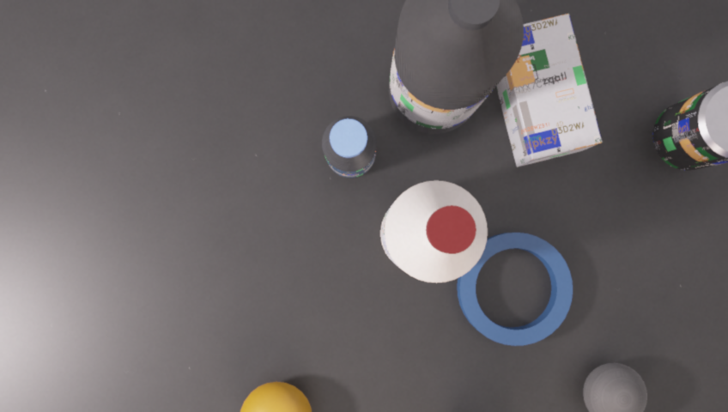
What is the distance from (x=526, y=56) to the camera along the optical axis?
0.76m

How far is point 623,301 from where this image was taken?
831mm

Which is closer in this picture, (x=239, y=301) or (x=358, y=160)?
(x=358, y=160)

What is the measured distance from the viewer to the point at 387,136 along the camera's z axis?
0.84 meters

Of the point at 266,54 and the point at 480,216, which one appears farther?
the point at 266,54

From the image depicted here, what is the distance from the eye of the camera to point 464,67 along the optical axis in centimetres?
58.1

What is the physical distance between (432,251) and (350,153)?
14.0 centimetres

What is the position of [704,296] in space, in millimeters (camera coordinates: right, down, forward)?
(326, 87, 832)

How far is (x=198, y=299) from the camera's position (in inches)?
32.74

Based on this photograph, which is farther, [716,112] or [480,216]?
[716,112]

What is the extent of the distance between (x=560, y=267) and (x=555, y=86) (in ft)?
0.56

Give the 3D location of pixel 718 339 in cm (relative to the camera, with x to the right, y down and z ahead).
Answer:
(33.8, 12.7, 83.0)

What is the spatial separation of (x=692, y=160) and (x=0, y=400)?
0.68 metres

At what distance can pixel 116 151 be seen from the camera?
83.7cm

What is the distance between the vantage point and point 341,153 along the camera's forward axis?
70.1 centimetres

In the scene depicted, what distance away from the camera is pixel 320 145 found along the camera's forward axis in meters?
0.84

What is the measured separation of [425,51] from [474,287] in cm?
29.3
